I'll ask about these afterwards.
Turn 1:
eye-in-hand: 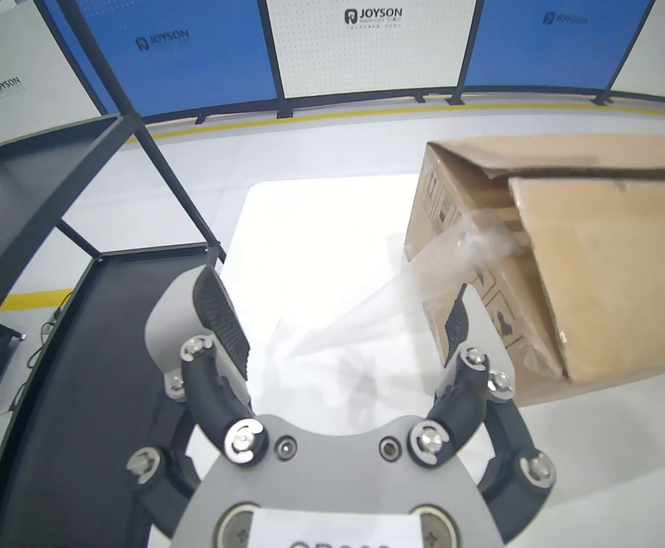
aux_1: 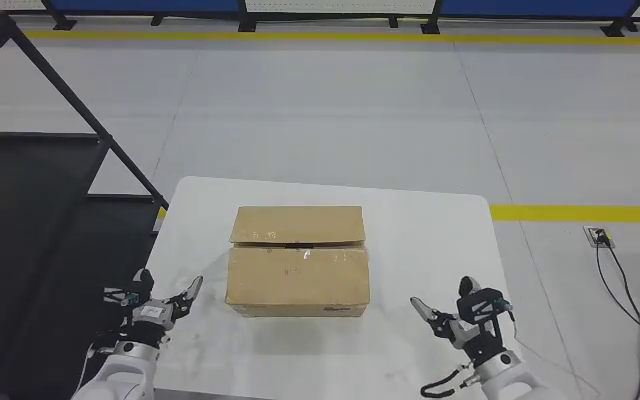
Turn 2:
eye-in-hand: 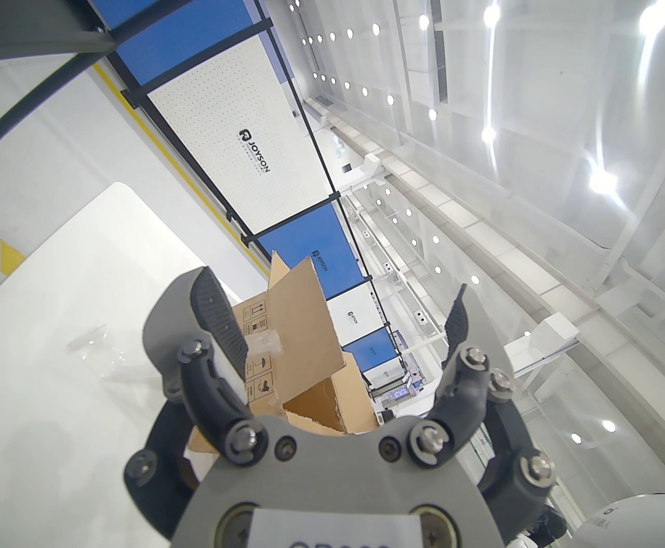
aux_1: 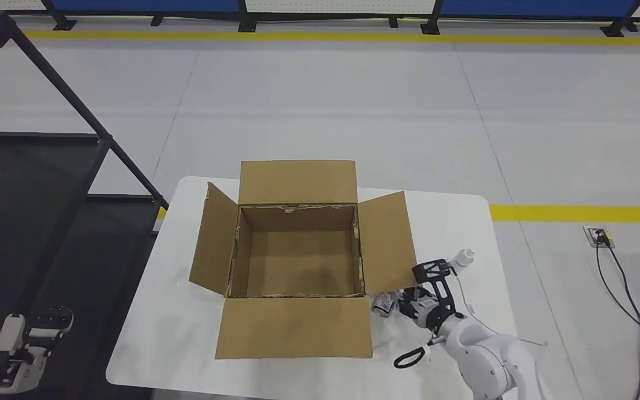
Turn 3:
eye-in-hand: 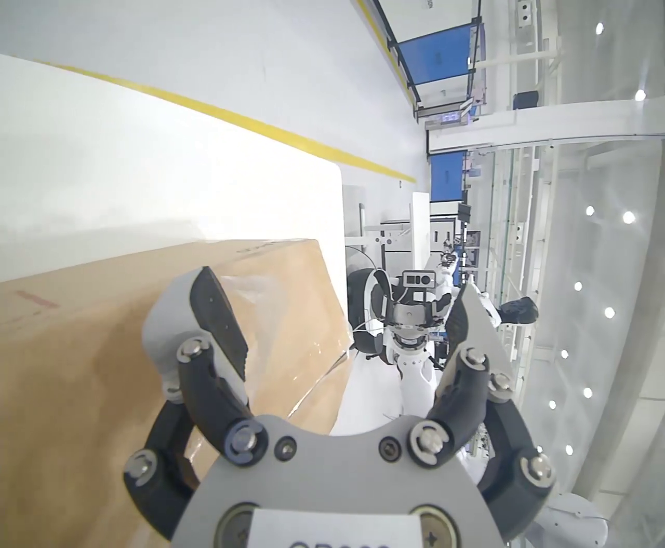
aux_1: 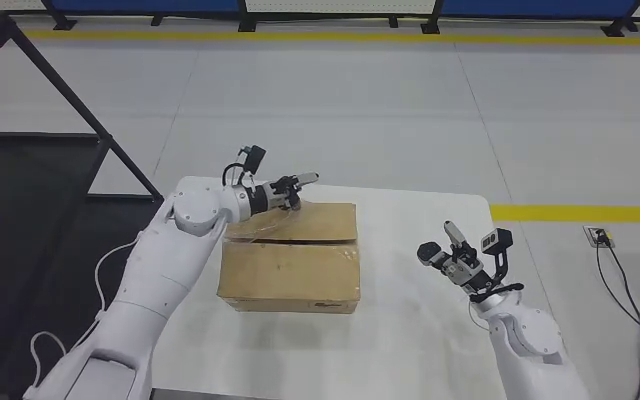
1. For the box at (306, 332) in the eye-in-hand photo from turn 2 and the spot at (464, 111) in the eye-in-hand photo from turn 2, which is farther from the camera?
The spot at (464, 111) in the eye-in-hand photo from turn 2.
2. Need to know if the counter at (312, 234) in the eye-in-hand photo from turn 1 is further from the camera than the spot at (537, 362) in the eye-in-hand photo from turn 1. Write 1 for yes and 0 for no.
1
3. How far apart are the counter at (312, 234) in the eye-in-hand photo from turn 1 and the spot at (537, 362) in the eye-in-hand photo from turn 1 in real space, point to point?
338 millimetres.
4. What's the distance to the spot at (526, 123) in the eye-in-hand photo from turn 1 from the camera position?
1861 millimetres.
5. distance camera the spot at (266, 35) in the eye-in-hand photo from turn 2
1743 millimetres.
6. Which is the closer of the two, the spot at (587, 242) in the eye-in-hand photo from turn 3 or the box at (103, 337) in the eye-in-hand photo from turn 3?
The box at (103, 337) in the eye-in-hand photo from turn 3.
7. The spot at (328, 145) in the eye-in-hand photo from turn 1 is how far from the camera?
1804 millimetres.
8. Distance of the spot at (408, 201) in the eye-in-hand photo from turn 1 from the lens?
442 millimetres.
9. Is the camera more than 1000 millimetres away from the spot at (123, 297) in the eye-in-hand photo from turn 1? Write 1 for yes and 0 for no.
0
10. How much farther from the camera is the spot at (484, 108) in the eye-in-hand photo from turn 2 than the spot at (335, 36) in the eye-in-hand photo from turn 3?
2694 millimetres.
